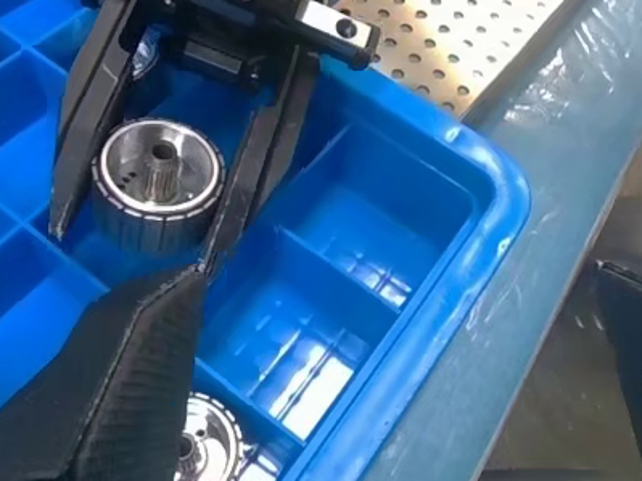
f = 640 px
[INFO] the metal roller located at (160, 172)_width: 3 centimeters.
